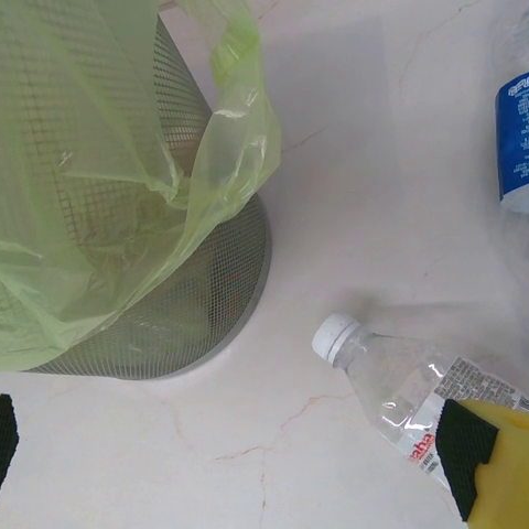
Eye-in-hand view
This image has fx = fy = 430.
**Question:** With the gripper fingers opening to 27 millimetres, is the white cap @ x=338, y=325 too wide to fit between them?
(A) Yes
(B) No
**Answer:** (B)

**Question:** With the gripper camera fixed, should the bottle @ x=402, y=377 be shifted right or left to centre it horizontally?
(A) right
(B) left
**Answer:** (B)

